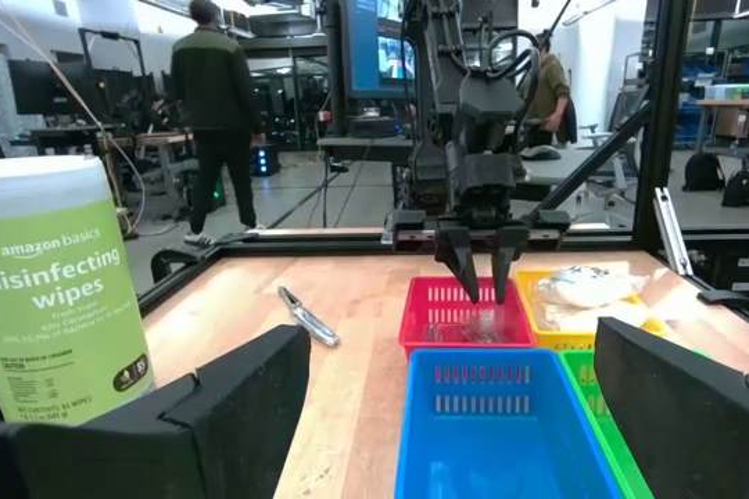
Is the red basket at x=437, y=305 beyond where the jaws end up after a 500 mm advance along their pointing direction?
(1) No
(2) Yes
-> 1
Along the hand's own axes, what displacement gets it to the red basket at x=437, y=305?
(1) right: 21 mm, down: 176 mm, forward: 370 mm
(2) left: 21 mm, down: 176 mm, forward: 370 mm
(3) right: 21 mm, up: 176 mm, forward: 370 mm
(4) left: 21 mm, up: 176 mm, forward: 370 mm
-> 1
